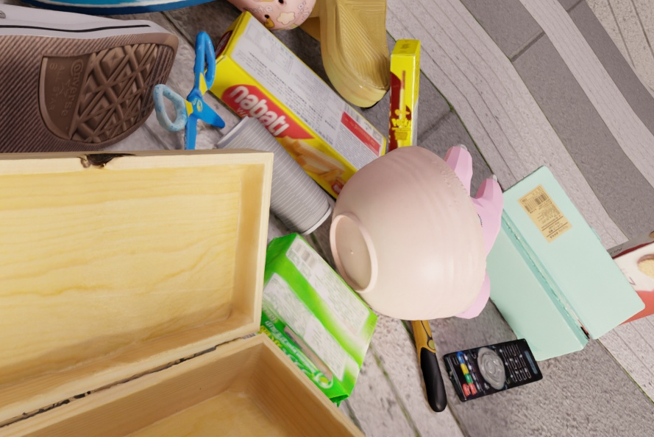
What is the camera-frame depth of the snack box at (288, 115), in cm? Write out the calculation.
Edges: (217, 41), (359, 169)
True size parallel to the image plane ≈ 18.3 cm
Size in pixels = √((359 − 217)² + (169 − 41)²) = 191 px
Focal length ≈ 680 px
Distance = focal length × true size / size in pixels = 680 × 18.3 / 191 = 65.2 cm
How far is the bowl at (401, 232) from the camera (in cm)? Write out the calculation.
Edges: (411, 146), (411, 320)
True size parallel to the image plane ≈ 14.5 cm
Size in pixels = 320 − 146 = 174 px
Distance = focal length × true size / size in pixels = 680 × 14.5 / 174 = 56.7 cm
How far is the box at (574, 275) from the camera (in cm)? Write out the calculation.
Edges: (505, 191), (604, 335)
True size parallel to the image plane ≈ 19.0 cm
Size in pixels = √((604 − 505)² + (335 − 191)²) = 175 px
Distance = focal length × true size / size in pixels = 680 × 19.0 / 175 = 73.8 cm
